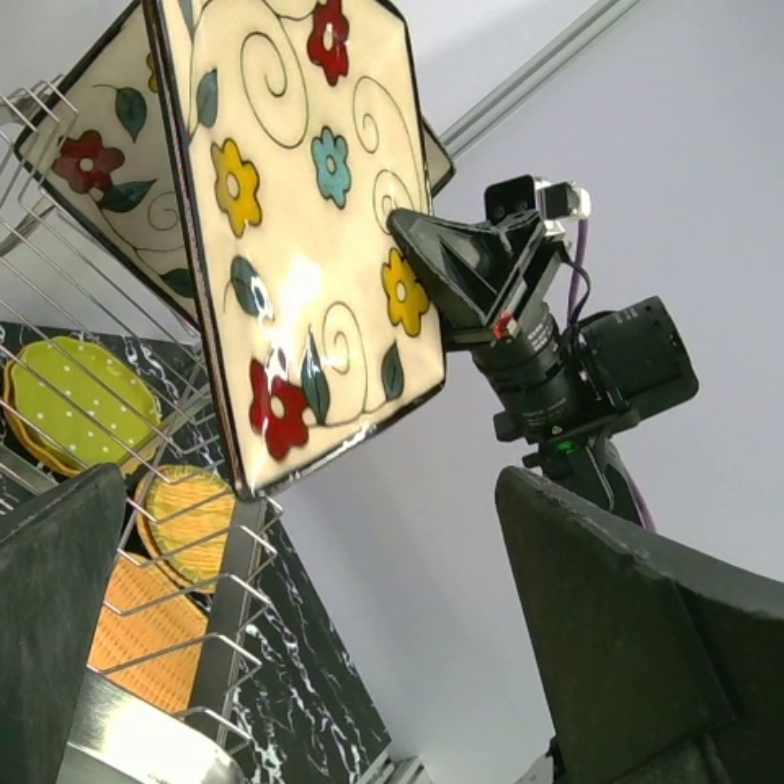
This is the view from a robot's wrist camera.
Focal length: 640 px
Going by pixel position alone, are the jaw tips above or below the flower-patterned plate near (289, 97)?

The jaw tips appear below the flower-patterned plate near (289, 97) in the picture.

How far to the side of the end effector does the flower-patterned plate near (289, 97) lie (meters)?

For the flower-patterned plate near (289, 97): 0.013 meters to the left.

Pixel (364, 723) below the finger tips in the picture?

Yes.

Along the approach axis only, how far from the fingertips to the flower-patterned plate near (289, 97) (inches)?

Approx. 7.1 inches.

